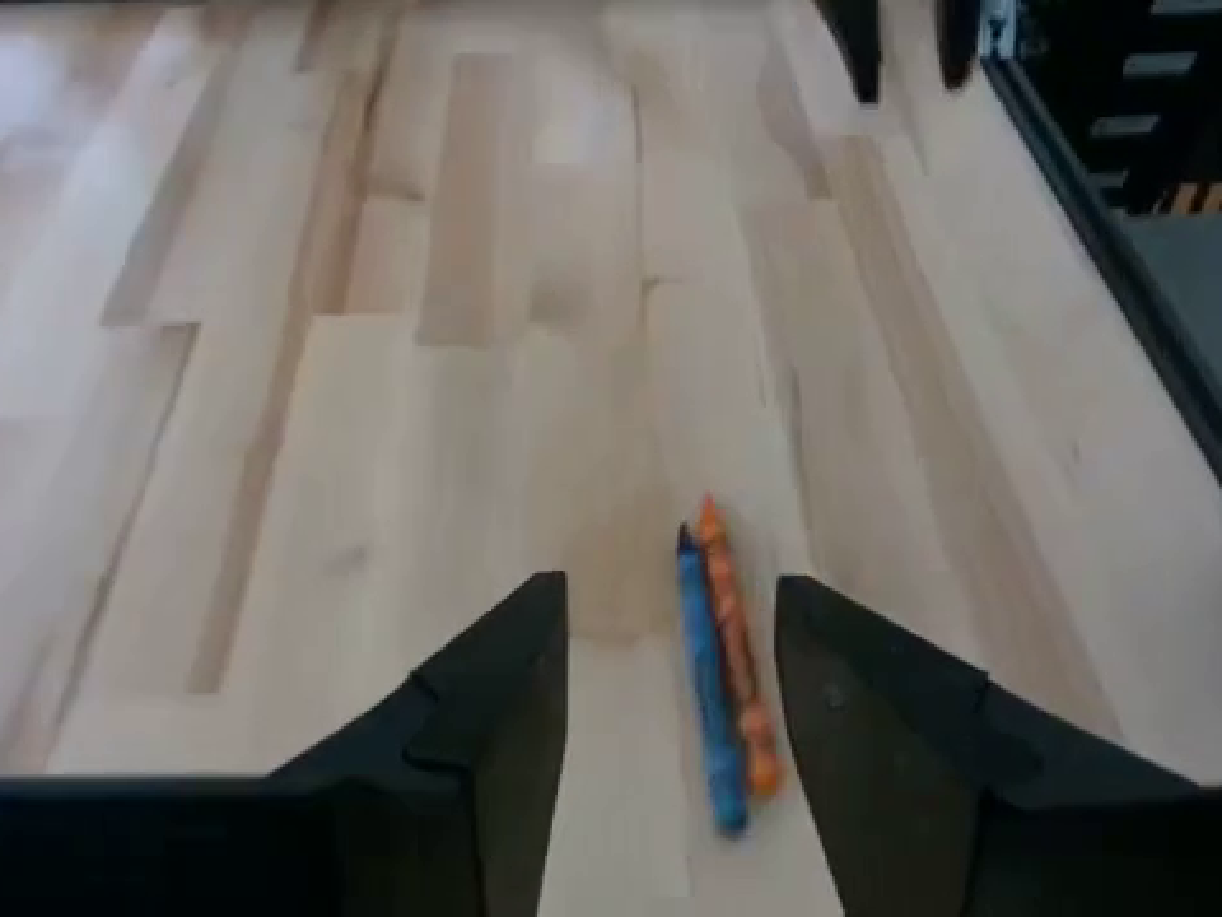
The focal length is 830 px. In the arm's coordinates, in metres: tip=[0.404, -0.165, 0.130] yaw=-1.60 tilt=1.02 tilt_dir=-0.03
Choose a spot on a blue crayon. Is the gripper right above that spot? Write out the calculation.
Blue crayon: pixel (726, 778)
Spot straight below the gripper: (638, 853)
Gap right in the picture ≈ 0.024 m
Gap up in the picture ≈ 0.017 m
Picture right, in the arm's axes = (cos(yaw), sin(yaw)) = (cos(-1.60), sin(-1.60)) = (-0.029, -1.000)
Picture up, in the arm's axes = (-sin(yaw), cos(yaw)) = (1.000, -0.029)
Move = gap right * picture right + gap up * picture up = 0.024 * (-0.029, -1.000) + 0.017 * (1.000, -0.029) = (0.016, -0.024) m
Target = tip + move = (0.404, -0.165) + (0.016, -0.024) = (0.420, -0.189) m
Length of the move = sqrt(0.016^2 + (-0.024)^2) = 0.029 m
Lined up (within 0.02 m)? 0.029 >= 0.02, so no
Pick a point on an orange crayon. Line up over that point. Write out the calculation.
Orange crayon: pixel (754, 724)
Spot straight below the gripper: (638, 853)
Gap right in the picture ≈ 0.031 m
Gap up in the picture ≈ 0.030 m
Picture right, in the arm's axes = (cos(yaw), sin(yaw)) = (cos(-1.60), sin(-1.60)) = (-0.029, -1.000)
Picture up, in the arm's axes = (-sin(yaw), cos(yaw)) = (1.000, -0.029)
Move = gap right * picture right + gap up * picture up = 0.031 * (-0.029, -1.000) + 0.030 * (1.000, -0.029) = (0.029, -0.032) m
Target = tip + move = (0.404, -0.165) + (0.029, -0.032) = (0.433, -0.197) m
Length of the move = sqrt(0.029^2 + (-0.032)^2) = 0.043 m
Lined up before the move (within 0.02 m)? 0.043 >= 0.02, so no
